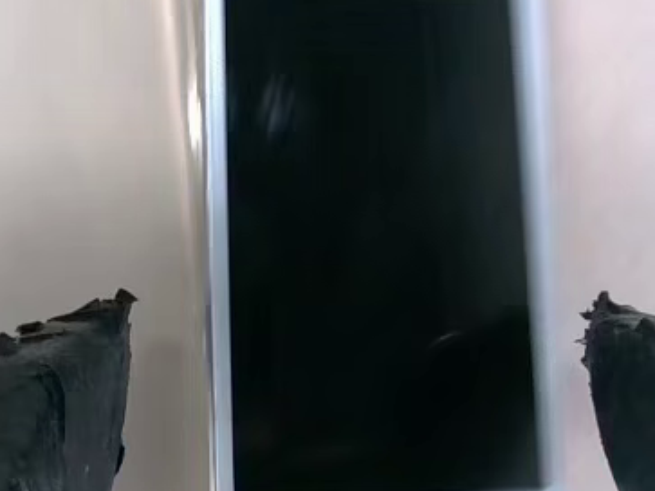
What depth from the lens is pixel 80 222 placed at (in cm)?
11.3

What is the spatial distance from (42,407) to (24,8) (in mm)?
78

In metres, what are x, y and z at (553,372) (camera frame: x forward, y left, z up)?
(0.118, -0.037, -0.021)

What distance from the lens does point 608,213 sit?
0.422ft

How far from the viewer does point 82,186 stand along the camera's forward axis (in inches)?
4.49

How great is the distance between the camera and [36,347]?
0.245 ft

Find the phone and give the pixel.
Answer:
(378, 240)

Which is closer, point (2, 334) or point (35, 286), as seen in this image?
point (2, 334)

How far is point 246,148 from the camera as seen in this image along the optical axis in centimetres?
11.1

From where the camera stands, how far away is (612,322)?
93 millimetres

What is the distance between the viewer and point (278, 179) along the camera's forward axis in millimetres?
111

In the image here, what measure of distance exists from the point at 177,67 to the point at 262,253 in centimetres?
3.6

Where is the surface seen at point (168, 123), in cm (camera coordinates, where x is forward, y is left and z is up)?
(11.8, 2.6, 2.0)

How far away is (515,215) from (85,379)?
0.247 feet

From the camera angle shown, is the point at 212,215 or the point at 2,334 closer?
the point at 2,334

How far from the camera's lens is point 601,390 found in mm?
94

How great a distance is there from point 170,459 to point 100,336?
3.2 cm

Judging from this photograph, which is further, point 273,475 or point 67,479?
point 273,475
